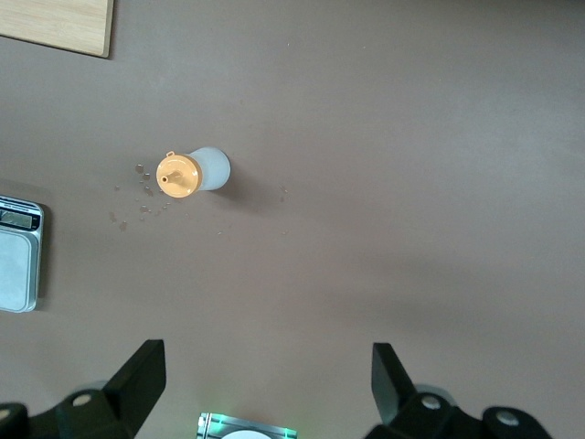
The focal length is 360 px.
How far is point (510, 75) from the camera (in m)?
0.553
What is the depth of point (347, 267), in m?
0.625
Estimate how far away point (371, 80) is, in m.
0.559
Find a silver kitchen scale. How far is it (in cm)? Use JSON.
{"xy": [21, 217], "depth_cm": 59.6}
